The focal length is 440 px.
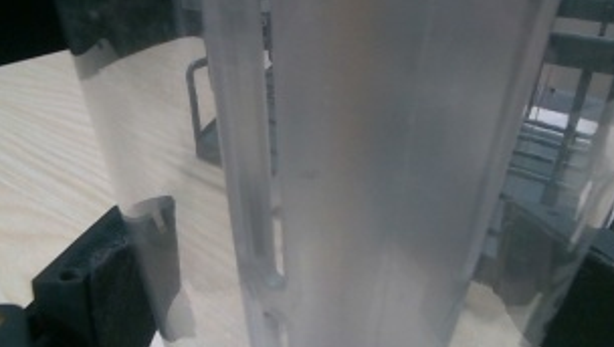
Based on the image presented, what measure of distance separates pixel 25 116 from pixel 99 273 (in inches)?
13.57

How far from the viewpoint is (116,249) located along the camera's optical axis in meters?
0.069

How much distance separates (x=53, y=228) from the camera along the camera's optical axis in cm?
22.0

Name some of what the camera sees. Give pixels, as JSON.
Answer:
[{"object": "clear cup", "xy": [374, 176]}]

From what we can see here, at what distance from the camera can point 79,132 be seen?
1.038ft

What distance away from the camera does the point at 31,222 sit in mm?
224

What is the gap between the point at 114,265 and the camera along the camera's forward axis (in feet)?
0.224

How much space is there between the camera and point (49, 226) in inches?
8.70

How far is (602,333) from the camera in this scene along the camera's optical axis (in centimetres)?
7.2

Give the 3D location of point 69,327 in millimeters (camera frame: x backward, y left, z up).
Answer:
(-61, 34, -22)

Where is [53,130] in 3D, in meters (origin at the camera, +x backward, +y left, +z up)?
(-0.321, 0.188, 0.032)

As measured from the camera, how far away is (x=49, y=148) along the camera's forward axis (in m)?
0.296

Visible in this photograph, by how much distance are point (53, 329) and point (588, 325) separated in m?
0.085
